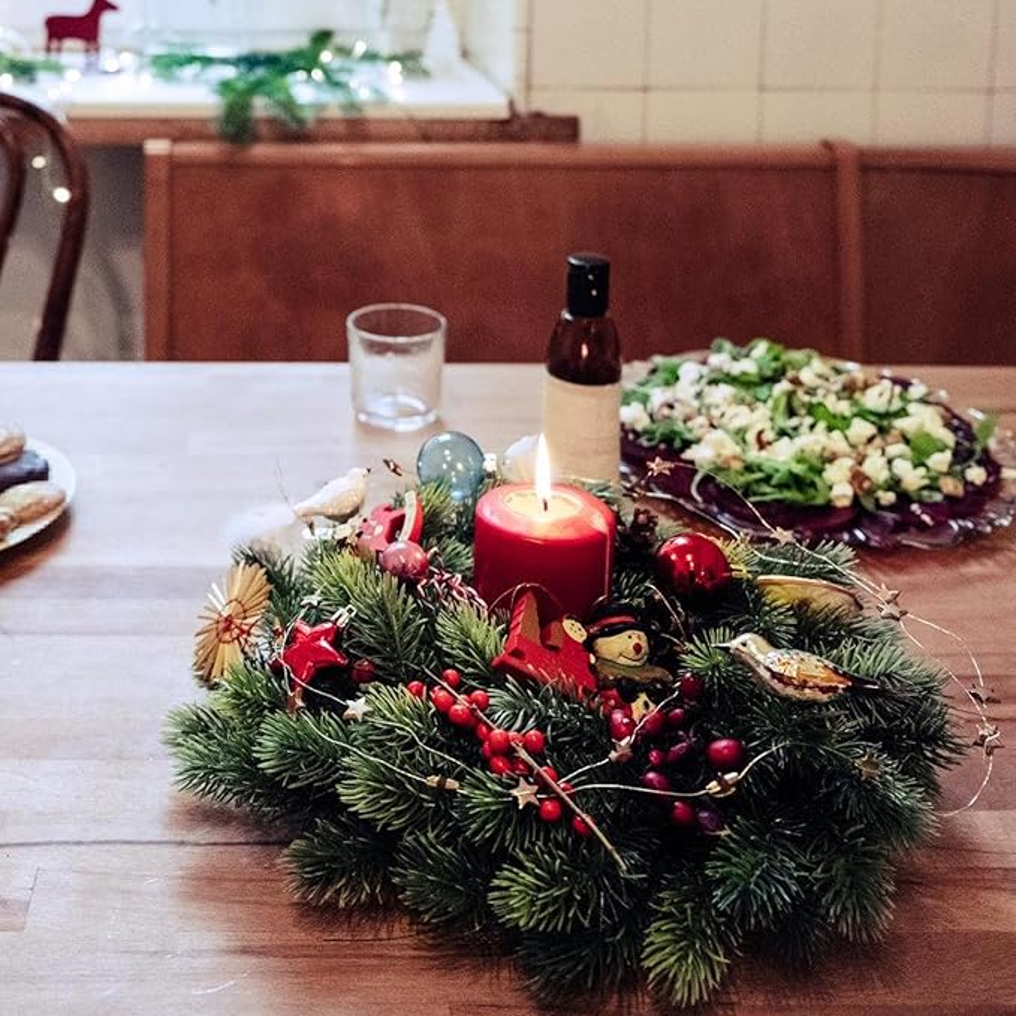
How far away does the glass bottle sit from the point where this was shot? Answer: About 1.61 m
How long is it, the glass bottle? Answer: About 0.16 m
How long is it, the gold bird ornament at x=795, y=671? Answer: About 0.10 m
Is the red pillar candle nearer the camera than the drinking glass at x=395, y=364, or is it the reverse? Answer: The red pillar candle
